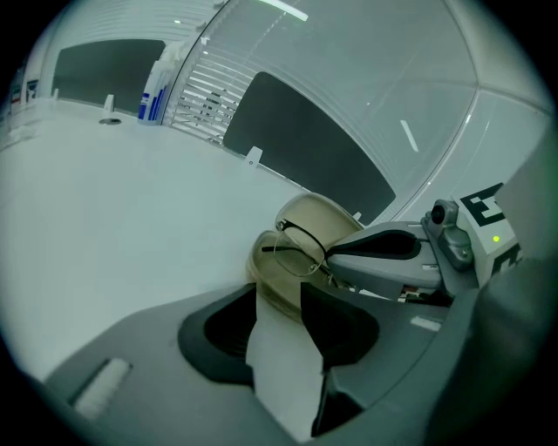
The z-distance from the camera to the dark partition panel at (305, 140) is 36.0 cm.
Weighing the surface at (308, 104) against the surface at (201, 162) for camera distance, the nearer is the surface at (201, 162).
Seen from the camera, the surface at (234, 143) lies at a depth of 33.6 cm.
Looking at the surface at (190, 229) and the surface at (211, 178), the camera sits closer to the surface at (190, 229).
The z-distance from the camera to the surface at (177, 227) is 11.6 cm.
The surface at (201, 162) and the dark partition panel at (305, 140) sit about 29.4 cm from each other.
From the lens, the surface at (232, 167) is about 29.2 cm away.
